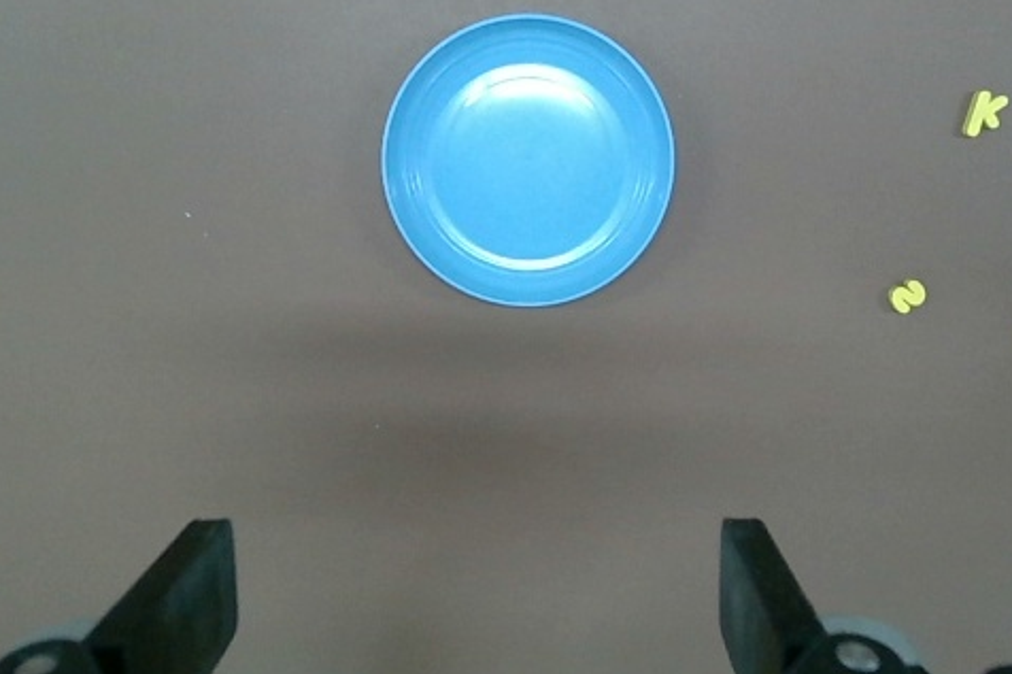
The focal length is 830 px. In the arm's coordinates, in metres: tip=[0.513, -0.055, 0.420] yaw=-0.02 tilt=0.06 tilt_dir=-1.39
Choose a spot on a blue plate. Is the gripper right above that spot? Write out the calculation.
Blue plate: pixel (528, 137)
Spot straight below the gripper: (510, 229)
Error right in the image ≈ 0.014 m
Error up in the image ≈ 0.063 m
Image right, in the arm's axes = (cos(yaw), sin(yaw)) = (cos(-0.02), sin(-0.02)) = (1.000, -0.020)
Image up, in the arm's axes = (-sin(yaw), cos(yaw)) = (0.020, 1.000)
Move = error right × image right + error up × image up = 0.014 × (1.000, -0.020) + 0.063 × (0.020, 1.000) = (0.015, 0.063) m
Target = tip + move = (0.513, -0.055) + (0.015, 0.063) = (0.528, 0.008) m
Length of the move = √(0.015² + 0.063²) = 0.065 m
Lined up (within 0.02 m)? 0.065 ≥ 0.02, so no
